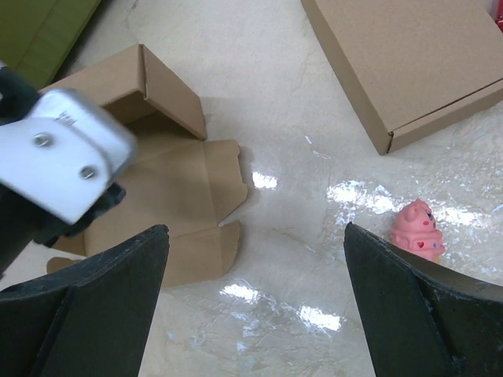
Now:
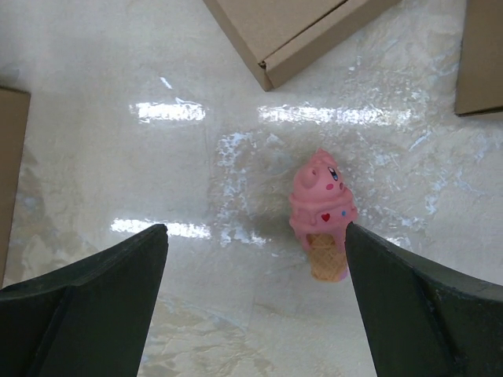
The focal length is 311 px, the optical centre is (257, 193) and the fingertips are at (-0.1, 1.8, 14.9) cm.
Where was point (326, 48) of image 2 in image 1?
[431, 131]
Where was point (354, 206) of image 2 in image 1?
[442, 244]
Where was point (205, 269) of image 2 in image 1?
[308, 279]
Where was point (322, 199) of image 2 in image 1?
[419, 231]
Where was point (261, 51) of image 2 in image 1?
[391, 125]
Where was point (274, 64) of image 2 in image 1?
[399, 134]
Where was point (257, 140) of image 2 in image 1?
[368, 188]
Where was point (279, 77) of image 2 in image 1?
[396, 145]
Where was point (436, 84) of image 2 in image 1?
out of view
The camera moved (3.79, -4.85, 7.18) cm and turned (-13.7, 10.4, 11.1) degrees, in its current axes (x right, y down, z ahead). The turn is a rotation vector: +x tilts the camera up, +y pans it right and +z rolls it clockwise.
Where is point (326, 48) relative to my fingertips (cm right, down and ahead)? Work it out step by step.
Same point in image 1: (431, 131)
Lens distortion: small, but there's too little parallax to triangulate reliably
Depth by eye ≈ 16.7 cm
Right of the camera = (x − centre x) × depth ÷ focal length = (326 − 257) × 16.7 ÷ 311 = 3.7 cm
Down from the camera = (y − centre y) × depth ÷ focal length = (48 − 193) × 16.7 ÷ 311 = -7.8 cm
Offset = (right, down, depth) − fingertips = (3.7, -7.8, 16.7) − (-0.1, 1.8, 14.9) = (3.8, -9.6, 1.8) cm
Is that point where the fingertips would close? no
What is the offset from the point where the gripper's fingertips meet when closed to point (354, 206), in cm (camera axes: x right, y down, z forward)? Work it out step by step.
Same point in image 1: (442, 244)
Lens distortion: small
Without the rotation = (442, 244) rotated by (13.7, -10.4, -11.1) degrees = (372, 140)
Shift in y = 140 − 206 = -66 px
Pixels from centre = 140 − 193 = -53 px
Depth = (focal length × move down − pixels from centre × move ahead) ÷ shift = (311 × (-4.85) − (-53) × 7.18) ÷ (-66) = (-1508.35 − (-380.54)) ÷ (-66) = -1127.81 ÷ (-66) = 17.1 cm
Right of the camera = (x − centre x) × depth ÷ focal length = (354 − 257) × 17.1 ÷ 311 = 5.3 cm
Down from the camera = (y − centre y) × depth ÷ focal length = (206 − 193) × 17.1 ÷ 311 = 0.7 cm
Offset = (right, down, depth) − fingertips = (5.3, 0.7, 17.1) − (-0.1, 1.8, 14.9) = (5.4, -1.1, 2.2) cm
Is that point where the fingertips would close? no
